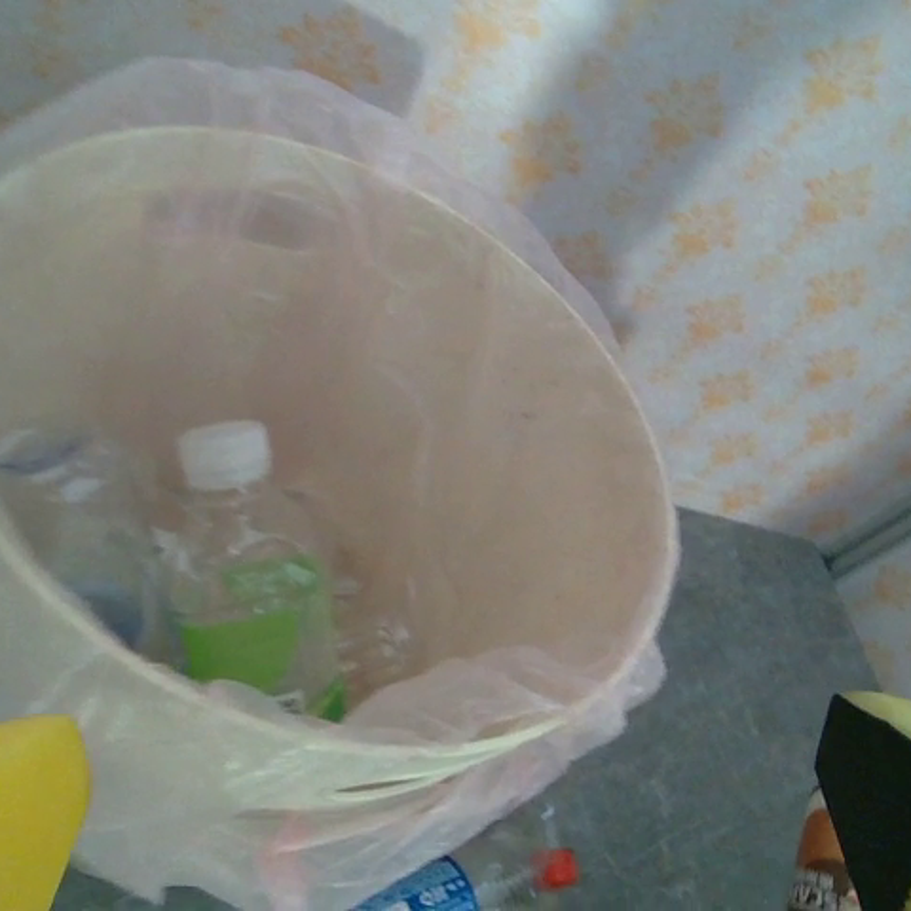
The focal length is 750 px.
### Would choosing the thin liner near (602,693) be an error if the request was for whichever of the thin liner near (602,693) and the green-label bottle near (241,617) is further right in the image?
no

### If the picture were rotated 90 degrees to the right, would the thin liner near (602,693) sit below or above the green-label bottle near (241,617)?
below

